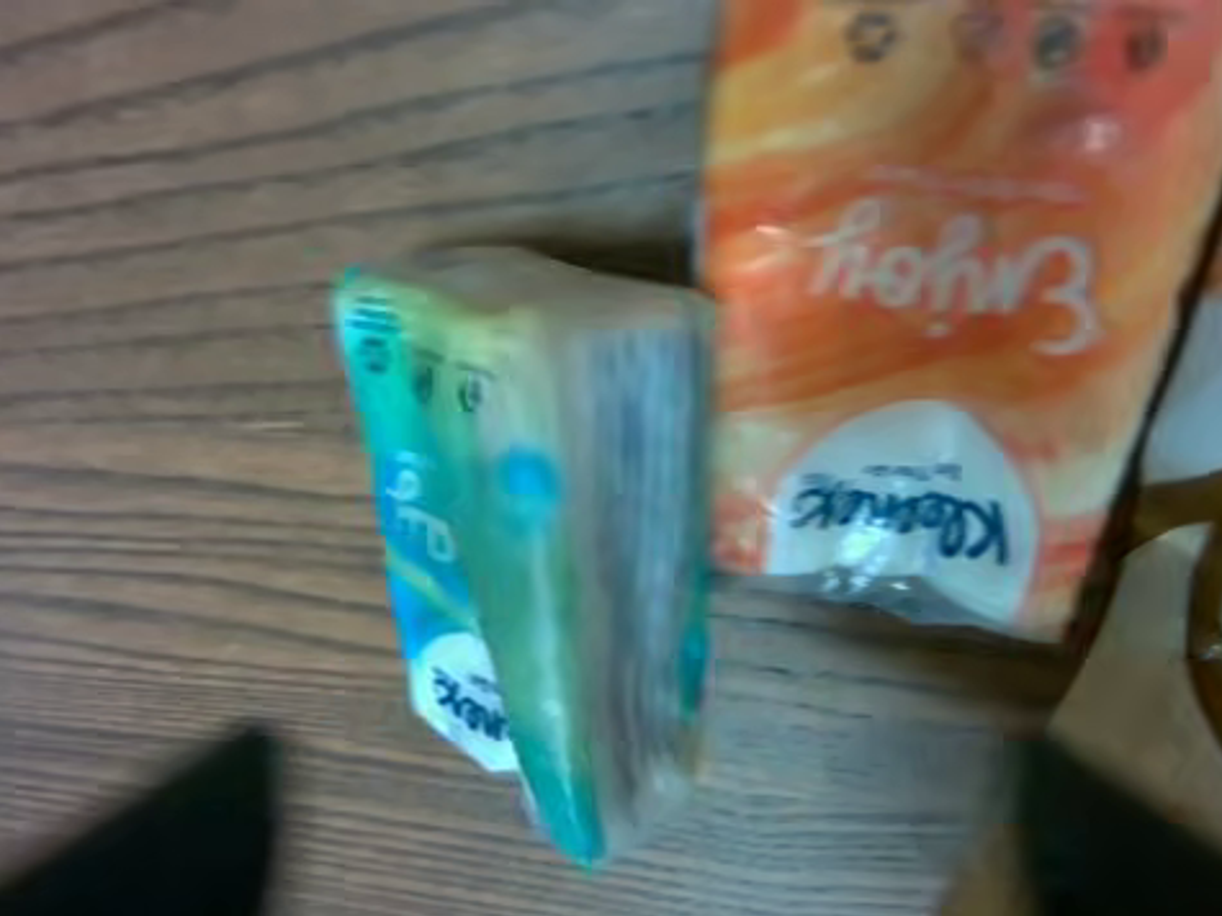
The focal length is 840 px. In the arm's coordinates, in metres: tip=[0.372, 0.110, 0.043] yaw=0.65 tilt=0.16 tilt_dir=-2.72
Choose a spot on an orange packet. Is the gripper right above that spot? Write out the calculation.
Orange packet: at (958, 284)
Going straight down, the gripper lands at: (683, 683)
Offset right in the picture ≈ 0.029 m
Offset up in the picture ≈ 0.052 m
Picture right, in the arm's axes = (cos(yaw), sin(yaw)) = (cos(0.65), sin(0.65)) = (0.796, 0.605)
Picture up, in the arm's axes = (-sin(yaw), cos(yaw)) = (-0.605, 0.796)
Move = offset right × picture right + offset up × picture up = 0.029 × (0.796, 0.605) + 0.052 × (-0.605, 0.796) = (-0.008, 0.059) m
New position = tip + move = (0.372, 0.110) + (-0.008, 0.059) = (0.364, 0.169) m
Distance to move = √((-0.008)² + 0.059²) = 0.060 m
Lined up (within 0.02 m)? 0.060 ≥ 0.02, so no
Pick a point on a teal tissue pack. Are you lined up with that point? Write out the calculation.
Teal tissue pack: at (536, 593)
Going straight down, the gripper lands at: (683, 683)
Offset right in the picture ≈ -0.015 m
Offset up in the picture ≈ 0.018 m
Picture right, in the arm's axes = (cos(yaw), sin(yaw)) = (cos(0.65), sin(0.65)) = (0.796, 0.605)
Picture up, in the arm's axes = (-sin(yaw), cos(yaw)) = (-0.605, 0.796)
Move = offset right × picture right + offset up × picture up = -0.015 × (0.796, 0.605) + 0.018 × (-0.605, 0.796) = (-0.023, 0.005) m
New position = tip + move = (0.372, 0.110) + (-0.023, 0.005) = (0.349, 0.115) m
Distance to move = √((-0.023)² + 0.005²) = 0.024 m
Lined up (within 0.02 m)? 0.024 ≥ 0.02, so no
